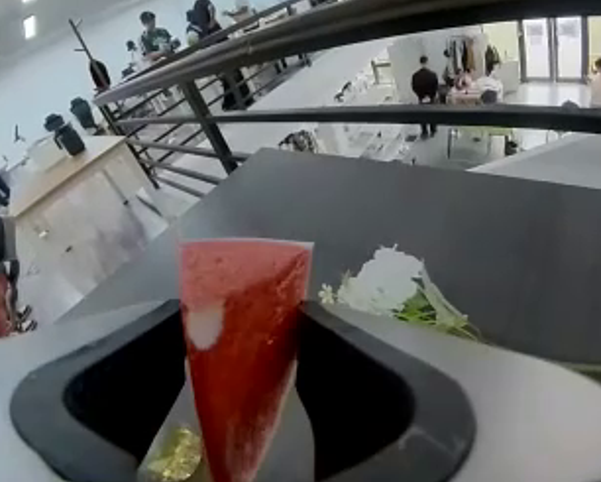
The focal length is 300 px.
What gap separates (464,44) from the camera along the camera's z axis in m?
5.956

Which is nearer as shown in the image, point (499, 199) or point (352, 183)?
point (499, 199)

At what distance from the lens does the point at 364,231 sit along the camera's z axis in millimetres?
462

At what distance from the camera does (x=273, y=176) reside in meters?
0.648

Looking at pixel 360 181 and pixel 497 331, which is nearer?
pixel 497 331

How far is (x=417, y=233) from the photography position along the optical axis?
0.426 meters

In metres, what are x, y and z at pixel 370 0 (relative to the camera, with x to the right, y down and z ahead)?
(0.141, -0.401, 0.416)

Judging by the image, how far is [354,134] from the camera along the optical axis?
4.955m

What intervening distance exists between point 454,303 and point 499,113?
36.8cm

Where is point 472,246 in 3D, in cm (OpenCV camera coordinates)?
(22.2, 1.4, 38.0)

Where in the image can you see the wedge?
(242, 359)

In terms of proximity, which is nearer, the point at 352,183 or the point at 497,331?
the point at 497,331

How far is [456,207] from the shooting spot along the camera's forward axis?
43.1cm

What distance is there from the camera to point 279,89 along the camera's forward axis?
344.1 centimetres

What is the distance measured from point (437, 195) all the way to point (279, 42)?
46.4 cm

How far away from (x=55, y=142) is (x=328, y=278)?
7.405ft

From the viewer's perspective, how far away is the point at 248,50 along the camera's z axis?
2.088ft

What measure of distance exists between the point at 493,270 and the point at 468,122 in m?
0.328
